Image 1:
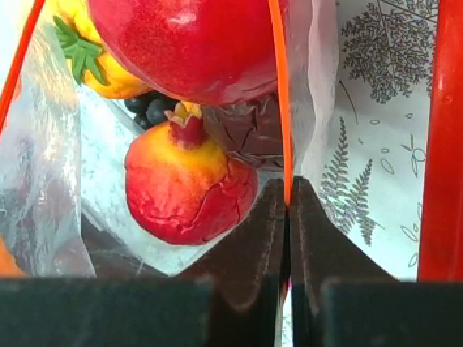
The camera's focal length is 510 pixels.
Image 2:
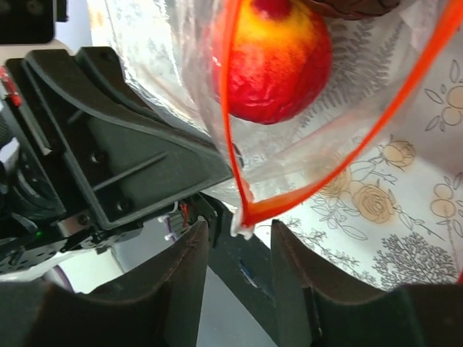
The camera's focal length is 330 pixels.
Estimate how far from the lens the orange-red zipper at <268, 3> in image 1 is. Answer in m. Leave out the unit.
0.149
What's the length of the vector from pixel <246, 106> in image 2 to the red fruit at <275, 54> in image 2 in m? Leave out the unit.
0.026
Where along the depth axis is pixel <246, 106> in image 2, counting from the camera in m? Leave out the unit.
0.149
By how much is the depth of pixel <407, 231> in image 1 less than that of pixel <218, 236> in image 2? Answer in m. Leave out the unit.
0.143
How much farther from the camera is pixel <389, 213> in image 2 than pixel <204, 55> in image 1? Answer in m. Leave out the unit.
0.054
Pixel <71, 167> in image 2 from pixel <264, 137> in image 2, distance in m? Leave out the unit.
0.152
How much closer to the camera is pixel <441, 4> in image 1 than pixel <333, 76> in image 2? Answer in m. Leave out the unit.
0.076
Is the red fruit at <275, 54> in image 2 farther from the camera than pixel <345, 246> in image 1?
Yep
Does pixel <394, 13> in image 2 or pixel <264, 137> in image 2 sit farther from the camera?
pixel <264, 137> in image 2
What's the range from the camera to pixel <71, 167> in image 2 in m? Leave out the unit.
0.181
